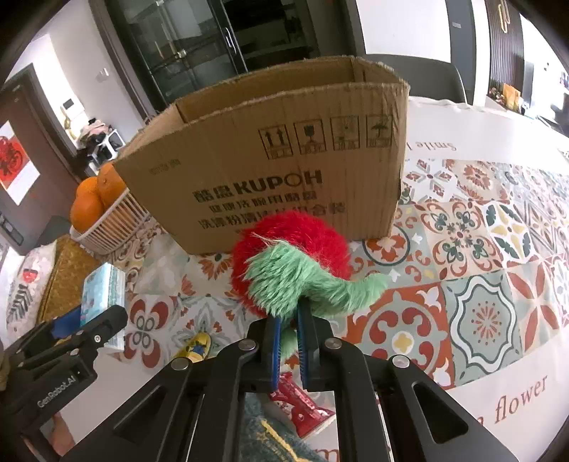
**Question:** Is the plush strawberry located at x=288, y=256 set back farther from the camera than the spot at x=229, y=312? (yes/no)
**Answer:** no

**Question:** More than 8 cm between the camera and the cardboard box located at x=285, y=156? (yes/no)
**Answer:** yes

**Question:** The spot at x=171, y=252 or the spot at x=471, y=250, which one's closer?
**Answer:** spot at x=471, y=250

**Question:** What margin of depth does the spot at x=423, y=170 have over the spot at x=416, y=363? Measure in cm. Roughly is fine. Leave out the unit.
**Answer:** 12

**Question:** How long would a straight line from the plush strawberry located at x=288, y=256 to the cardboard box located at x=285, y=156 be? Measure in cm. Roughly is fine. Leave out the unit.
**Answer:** 7

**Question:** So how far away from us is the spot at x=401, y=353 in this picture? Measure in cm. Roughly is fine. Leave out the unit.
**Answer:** 14

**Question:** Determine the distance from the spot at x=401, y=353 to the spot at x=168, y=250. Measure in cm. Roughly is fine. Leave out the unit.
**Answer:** 30

